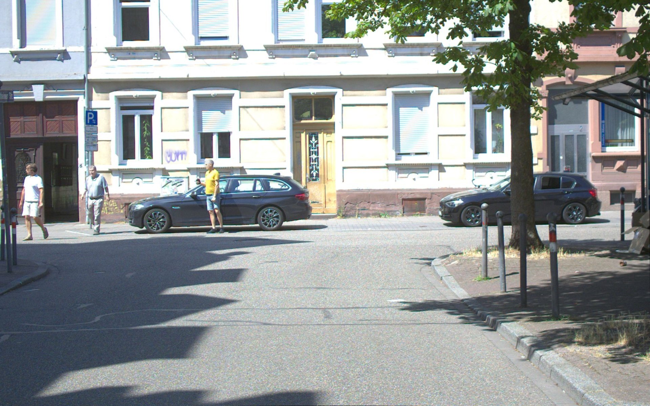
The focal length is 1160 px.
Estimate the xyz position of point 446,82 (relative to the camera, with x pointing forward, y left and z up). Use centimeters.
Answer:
(3513, -375, 350)

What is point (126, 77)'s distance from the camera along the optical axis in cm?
3498

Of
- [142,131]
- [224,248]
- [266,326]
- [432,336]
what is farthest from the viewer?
[142,131]

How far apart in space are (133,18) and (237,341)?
84.7 ft

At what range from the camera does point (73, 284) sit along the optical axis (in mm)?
16820

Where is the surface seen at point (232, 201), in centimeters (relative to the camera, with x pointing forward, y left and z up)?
(3033, 235, -7)

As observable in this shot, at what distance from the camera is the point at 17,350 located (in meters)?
10.6

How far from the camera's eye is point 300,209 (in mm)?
30409

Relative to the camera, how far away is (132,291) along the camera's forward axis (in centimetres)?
1553

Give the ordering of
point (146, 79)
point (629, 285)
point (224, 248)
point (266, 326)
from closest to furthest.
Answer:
point (266, 326) < point (629, 285) < point (224, 248) < point (146, 79)

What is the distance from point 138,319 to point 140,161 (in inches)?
914

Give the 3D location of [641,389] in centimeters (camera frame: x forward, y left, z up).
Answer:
(790, -217, -129)

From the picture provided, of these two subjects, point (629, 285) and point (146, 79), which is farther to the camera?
point (146, 79)

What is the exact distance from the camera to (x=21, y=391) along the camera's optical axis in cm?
851

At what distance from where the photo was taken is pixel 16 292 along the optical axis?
16.0m

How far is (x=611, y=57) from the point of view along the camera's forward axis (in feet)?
115

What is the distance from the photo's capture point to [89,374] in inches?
366

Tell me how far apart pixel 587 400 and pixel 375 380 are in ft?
5.62

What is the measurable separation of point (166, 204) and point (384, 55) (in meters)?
8.82

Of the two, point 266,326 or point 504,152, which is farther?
point 504,152

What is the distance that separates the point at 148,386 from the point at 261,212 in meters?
21.8

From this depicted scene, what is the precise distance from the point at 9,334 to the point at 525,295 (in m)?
6.14

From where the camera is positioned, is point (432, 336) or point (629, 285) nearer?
point (432, 336)
